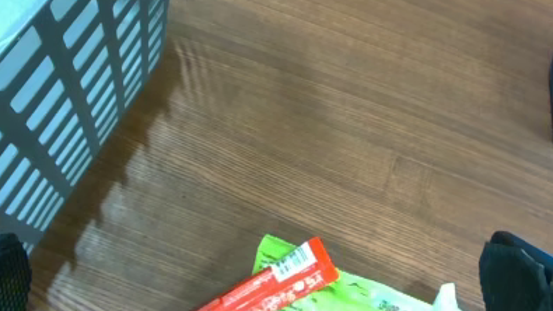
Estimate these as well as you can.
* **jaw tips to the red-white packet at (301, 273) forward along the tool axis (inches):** 6.9
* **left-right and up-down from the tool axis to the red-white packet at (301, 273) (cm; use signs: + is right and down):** (3.3, 19.4)
